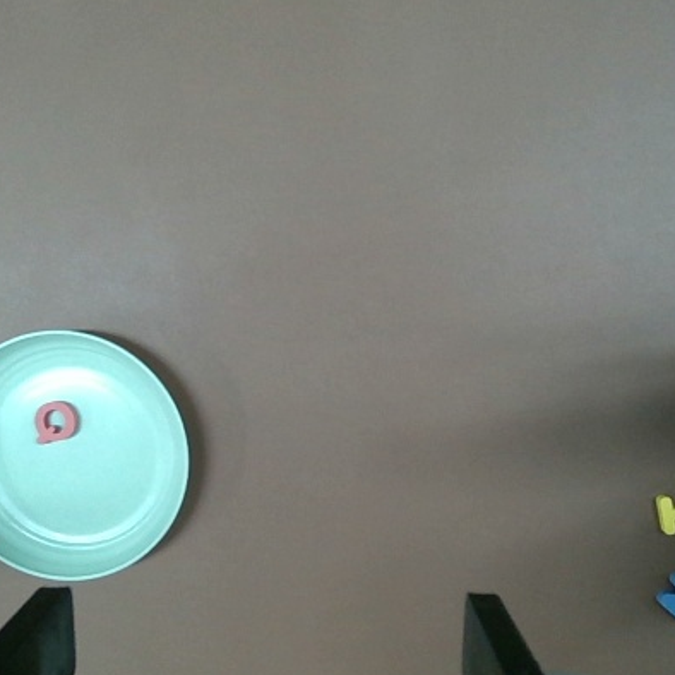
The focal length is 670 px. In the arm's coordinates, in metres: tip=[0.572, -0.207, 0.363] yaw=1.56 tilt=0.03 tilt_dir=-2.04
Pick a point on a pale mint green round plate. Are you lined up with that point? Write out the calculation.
Pale mint green round plate: pixel (76, 506)
Spot straight below the gripper: (311, 418)
Offset right in the image ≈ -0.192 m
Offset up in the image ≈ -0.070 m
Image right, in the arm's axes = (cos(yaw), sin(yaw)) = (cos(1.56), sin(1.56)) = (0.011, 1.000)
Image up, in the arm's axes = (-sin(yaw), cos(yaw)) = (-1.000, 0.011)
Move = offset right × image right + offset up × image up = -0.192 × (0.011, 1.000) + (-0.070) × (-1.000, 0.011) = (0.068, -0.193) m
New position = tip + move = (0.572, -0.207) + (0.068, -0.193) = (0.640, -0.400) m
Distance to move = √(0.068² + (-0.193)²) = 0.205 m
Lined up (within 0.02 m)? 0.205 ≥ 0.02, so no
